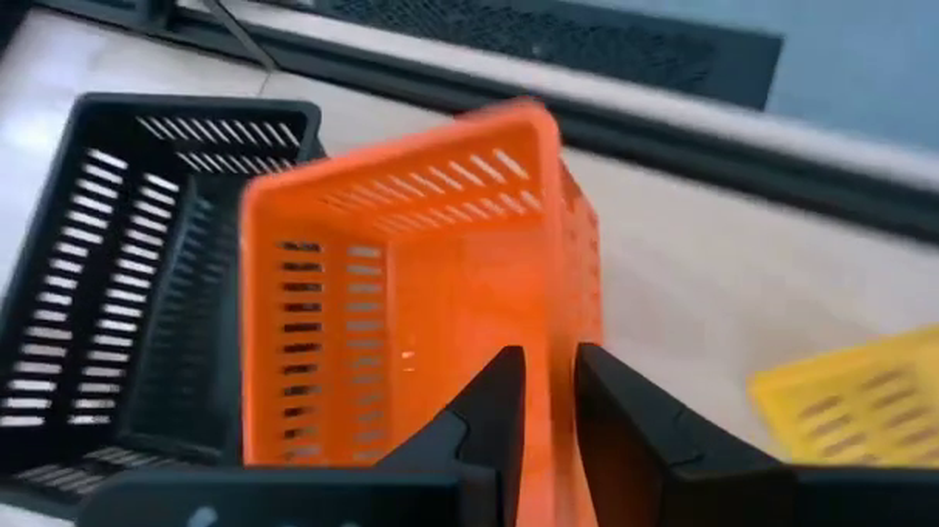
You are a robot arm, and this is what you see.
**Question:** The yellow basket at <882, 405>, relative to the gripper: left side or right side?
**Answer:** That's right.

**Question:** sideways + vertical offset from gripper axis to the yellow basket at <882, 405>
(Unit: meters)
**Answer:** The sideways and vertical offset from the gripper's axis to the yellow basket at <882, 405> is 0.129 meters right and 0.051 meters down.

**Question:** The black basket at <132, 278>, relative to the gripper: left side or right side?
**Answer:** That's left.

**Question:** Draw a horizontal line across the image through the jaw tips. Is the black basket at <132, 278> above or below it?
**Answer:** The black basket at <132, 278> appears above the jaw tips in the image.

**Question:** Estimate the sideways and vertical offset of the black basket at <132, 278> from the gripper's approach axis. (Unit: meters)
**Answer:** The in-plane displacement from the gripper axis to the black basket at <132, 278> amounts to 0.184 meters left and 0.025 meters down.

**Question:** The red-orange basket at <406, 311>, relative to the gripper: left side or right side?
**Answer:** That's left.

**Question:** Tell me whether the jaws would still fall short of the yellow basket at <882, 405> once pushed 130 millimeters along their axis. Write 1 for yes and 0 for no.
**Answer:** 0

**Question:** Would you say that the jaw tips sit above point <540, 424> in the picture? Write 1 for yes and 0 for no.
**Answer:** 1.

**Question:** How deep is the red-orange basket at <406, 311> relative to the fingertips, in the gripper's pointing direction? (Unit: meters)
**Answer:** Roughly 0.086 meters.

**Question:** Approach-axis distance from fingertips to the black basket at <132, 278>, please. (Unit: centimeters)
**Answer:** Around 12.1 centimeters forward.

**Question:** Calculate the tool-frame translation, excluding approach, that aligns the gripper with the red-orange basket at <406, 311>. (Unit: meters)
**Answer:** The gripper should go 0.048 meters left and 0.026 meters down.

